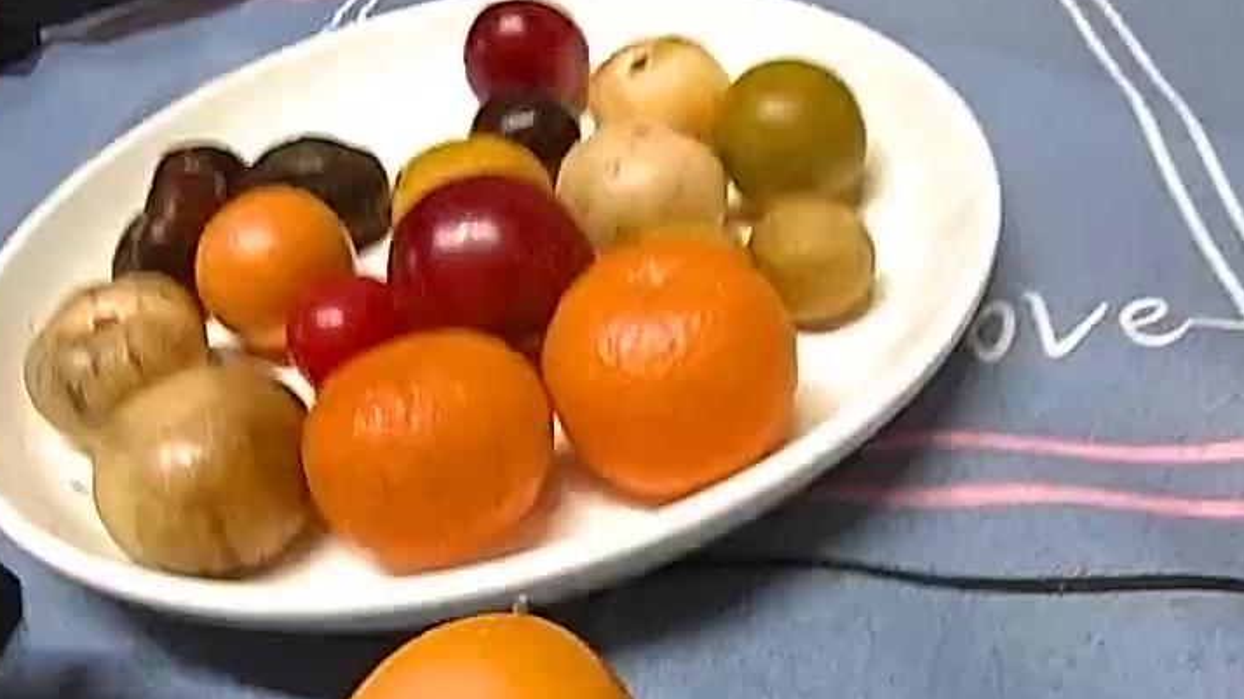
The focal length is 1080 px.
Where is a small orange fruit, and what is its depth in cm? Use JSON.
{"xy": [432, 438], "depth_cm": 17.6}
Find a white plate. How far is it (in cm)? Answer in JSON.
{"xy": [384, 84], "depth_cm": 33.2}
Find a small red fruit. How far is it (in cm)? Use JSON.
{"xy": [345, 319], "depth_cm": 21.8}
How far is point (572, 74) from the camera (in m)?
0.301
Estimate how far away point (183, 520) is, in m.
0.185
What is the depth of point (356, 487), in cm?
18.0
